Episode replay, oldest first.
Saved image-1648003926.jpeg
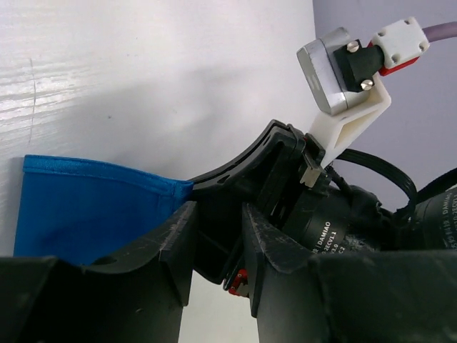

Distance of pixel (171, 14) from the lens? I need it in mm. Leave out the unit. 229
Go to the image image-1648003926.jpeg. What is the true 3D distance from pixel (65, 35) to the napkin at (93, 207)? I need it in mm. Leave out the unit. 102
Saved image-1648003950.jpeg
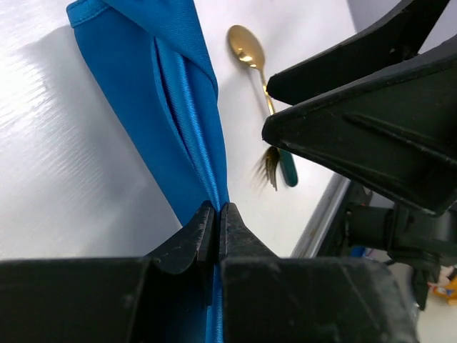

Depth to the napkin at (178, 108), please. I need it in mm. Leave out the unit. 125
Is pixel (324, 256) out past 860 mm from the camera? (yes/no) No
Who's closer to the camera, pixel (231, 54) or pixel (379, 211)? pixel (231, 54)
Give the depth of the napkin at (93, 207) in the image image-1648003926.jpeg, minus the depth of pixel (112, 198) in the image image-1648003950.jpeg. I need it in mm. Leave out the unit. -38
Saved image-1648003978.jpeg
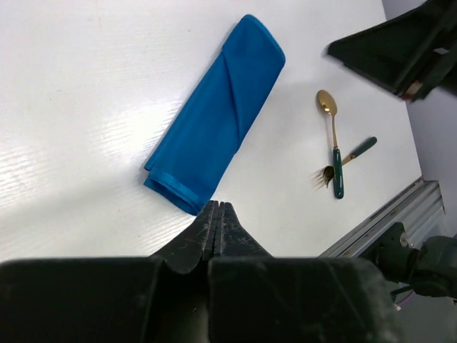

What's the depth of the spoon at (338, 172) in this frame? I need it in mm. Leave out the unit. 459
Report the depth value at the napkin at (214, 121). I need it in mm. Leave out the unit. 326
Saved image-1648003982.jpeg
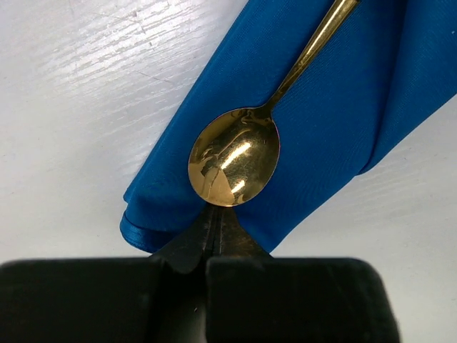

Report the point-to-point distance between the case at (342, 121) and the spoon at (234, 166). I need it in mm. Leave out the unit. 53
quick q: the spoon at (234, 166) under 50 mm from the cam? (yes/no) No
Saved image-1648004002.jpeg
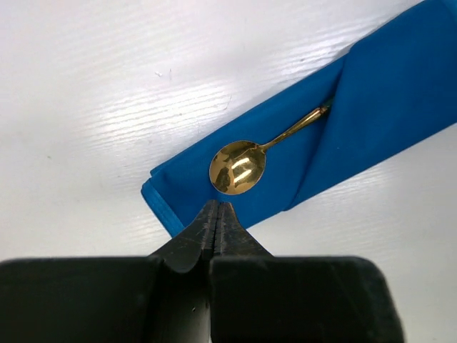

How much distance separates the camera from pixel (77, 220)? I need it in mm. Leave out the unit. 253
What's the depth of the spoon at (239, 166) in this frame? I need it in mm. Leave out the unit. 214
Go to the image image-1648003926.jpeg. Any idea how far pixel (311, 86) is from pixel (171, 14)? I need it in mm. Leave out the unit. 150
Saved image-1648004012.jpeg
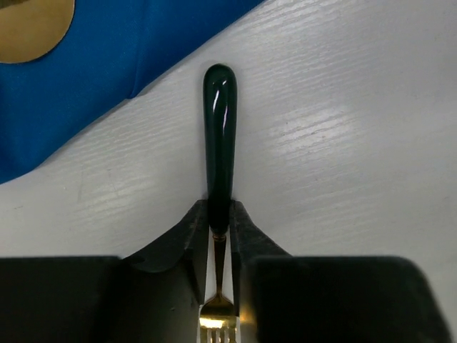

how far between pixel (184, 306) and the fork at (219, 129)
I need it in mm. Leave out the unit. 79
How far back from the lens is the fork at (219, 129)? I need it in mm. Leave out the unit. 127
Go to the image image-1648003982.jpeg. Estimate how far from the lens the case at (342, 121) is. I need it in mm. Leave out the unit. 125
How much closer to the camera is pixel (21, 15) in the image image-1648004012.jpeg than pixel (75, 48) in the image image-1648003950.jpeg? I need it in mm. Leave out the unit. 77
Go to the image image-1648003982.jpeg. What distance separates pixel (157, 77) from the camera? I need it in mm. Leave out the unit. 119
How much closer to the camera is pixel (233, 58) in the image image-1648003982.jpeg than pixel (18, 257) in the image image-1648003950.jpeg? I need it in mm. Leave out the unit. 47
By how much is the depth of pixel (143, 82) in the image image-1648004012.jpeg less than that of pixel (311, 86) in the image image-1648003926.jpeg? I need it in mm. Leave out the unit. 33
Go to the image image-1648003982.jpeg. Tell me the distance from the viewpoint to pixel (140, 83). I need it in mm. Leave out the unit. 120
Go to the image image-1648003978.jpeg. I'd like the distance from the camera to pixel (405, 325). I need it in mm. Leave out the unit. 560
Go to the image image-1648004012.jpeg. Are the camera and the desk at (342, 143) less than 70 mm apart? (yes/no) No
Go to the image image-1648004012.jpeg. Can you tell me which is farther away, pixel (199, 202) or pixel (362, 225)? pixel (362, 225)
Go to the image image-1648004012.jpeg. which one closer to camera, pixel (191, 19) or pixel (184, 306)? pixel (184, 306)
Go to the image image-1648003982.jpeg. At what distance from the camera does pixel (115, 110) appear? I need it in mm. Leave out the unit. 127
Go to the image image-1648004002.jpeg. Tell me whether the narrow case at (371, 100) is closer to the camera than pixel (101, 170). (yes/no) Yes
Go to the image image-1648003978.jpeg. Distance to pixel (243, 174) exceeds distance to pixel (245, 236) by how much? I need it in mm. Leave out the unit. 275
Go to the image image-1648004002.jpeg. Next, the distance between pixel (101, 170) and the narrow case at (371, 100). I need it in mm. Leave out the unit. 219
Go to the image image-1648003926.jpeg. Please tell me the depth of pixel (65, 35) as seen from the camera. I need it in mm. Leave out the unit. 162
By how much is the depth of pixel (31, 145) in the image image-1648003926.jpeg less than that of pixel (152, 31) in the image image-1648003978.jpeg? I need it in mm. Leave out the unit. 164
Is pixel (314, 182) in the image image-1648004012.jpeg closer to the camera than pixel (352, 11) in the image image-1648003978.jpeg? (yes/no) Yes
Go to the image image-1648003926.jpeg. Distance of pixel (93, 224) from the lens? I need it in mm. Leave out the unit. 156
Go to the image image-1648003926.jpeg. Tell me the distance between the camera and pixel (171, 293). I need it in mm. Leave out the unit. 105
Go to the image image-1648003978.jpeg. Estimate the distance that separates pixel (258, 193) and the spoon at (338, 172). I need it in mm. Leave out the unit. 163
